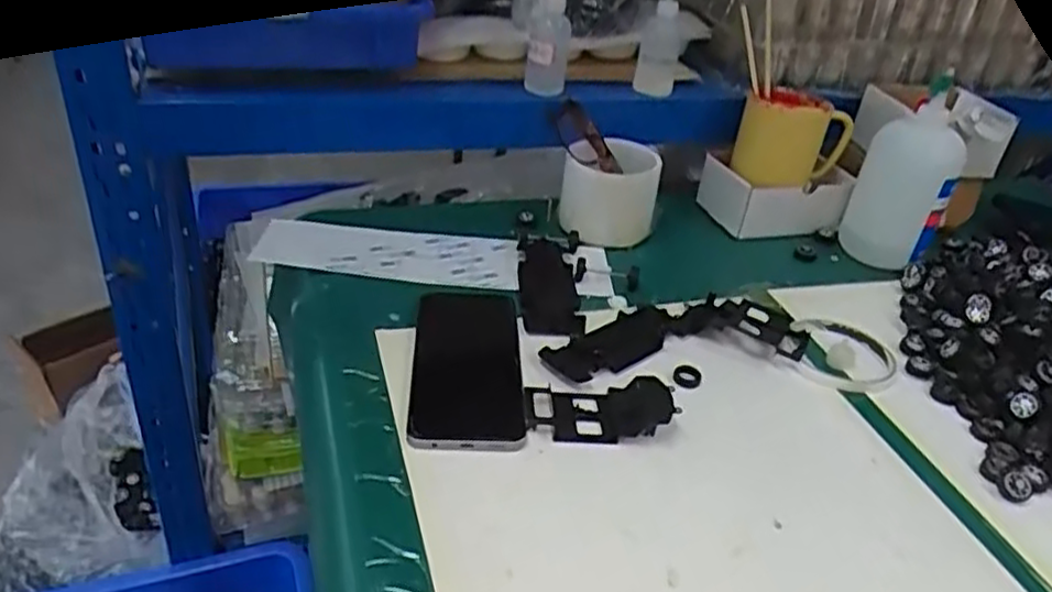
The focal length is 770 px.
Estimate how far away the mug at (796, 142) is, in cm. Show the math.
Edges: (736, 137), (850, 137)
Real size across the line of sight ≈ 11.4 cm
Size in pixels = 850 - 736 = 114 px
Distance = focal length · real size / size in pixels = 770 · 11.4 / 114 = 77.0 cm
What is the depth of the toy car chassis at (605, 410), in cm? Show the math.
Edges: (527, 422), (679, 408)
Real size across the line of sight ≈ 10.1 cm
Size in pixels = √((679 - 527)² + (422 - 408)²) = 153 px
Distance = focal length · real size / size in pixels = 770 · 10.1 / 153 = 50.8 cm
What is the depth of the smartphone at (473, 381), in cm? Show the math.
Edges: (466, 293), (466, 449)
Real size across the line of sight ≈ 11.0 cm
Size in pixels = 449 - 293 = 156 px
Distance = focal length · real size / size in pixels = 770 · 11.0 / 156 = 54.3 cm
